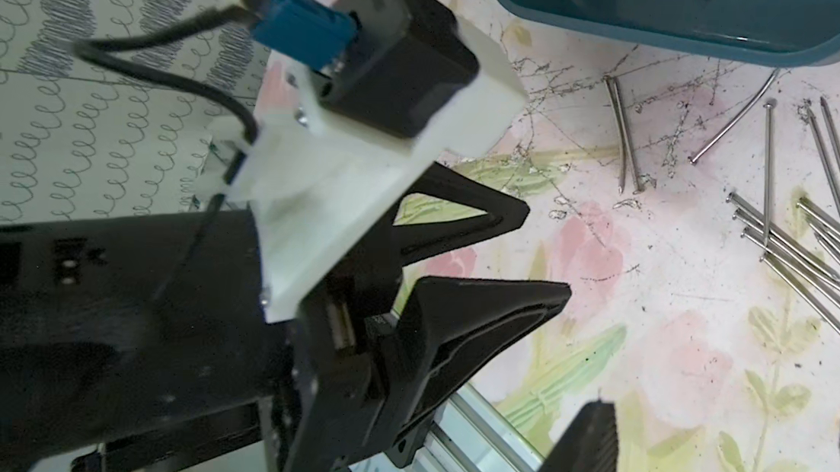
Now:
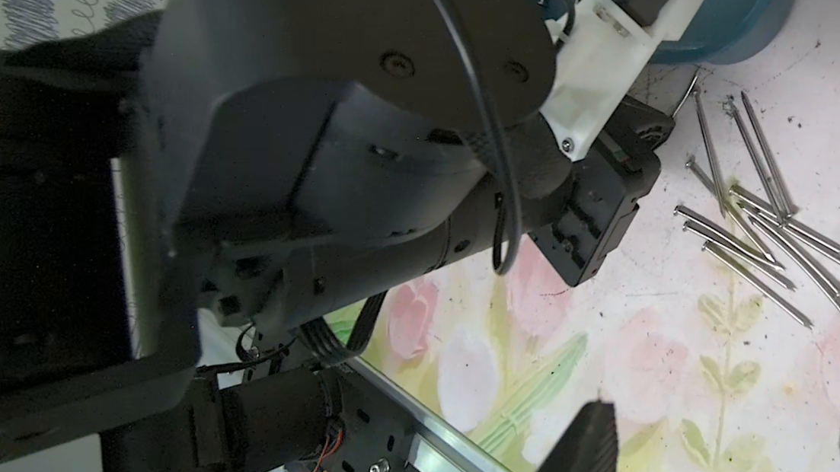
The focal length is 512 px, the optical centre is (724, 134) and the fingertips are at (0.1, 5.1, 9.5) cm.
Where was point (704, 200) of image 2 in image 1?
[767, 208]
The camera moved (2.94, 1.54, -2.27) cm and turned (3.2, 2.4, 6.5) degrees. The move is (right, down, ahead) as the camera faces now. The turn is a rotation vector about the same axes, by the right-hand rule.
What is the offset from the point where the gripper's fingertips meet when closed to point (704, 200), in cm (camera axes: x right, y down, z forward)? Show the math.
Match in image 1: (767, 208)
Lens distortion: small
Without the rotation = (767, 208) rotated by (-3.2, -2.4, -6.5) degrees = (756, 233)
Shift in x = 756 - 704 = 52 px
Pixels from centre = 756 - 724 = 32 px
Depth = (focal length × move right - pixels from centre × move ahead) / shift = (512 × 2.94 - 32 × (-2.27)) / 52 = (1505.28 - (-72.64)) / 52 = 1577.92 / 52 = 30.3 cm
Right of the camera ≈ -1.1 cm
Down from the camera ≈ 3.7 cm
From the fingertips = (right, down, depth) - fingertips = (-1.1, 3.7, 30.3) - (0.1, 5.1, 9.5) = (-1.2, -1.4, 20.8) cm
If I closed now, would that point be between the fingertips? no
